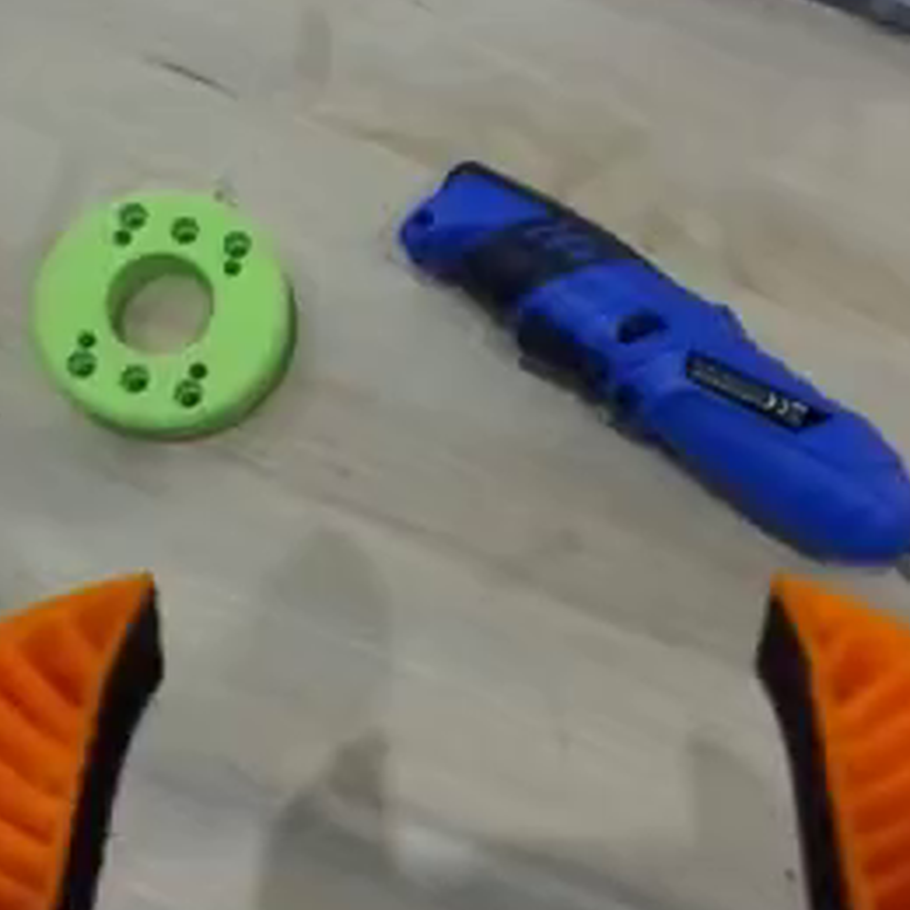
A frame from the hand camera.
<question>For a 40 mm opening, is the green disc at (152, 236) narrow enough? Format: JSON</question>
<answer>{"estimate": false}</answer>
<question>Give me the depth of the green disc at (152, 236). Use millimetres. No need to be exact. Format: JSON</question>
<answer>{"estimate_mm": 460}</answer>
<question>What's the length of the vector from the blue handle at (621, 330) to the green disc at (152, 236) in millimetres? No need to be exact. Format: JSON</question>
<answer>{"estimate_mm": 170}</answer>
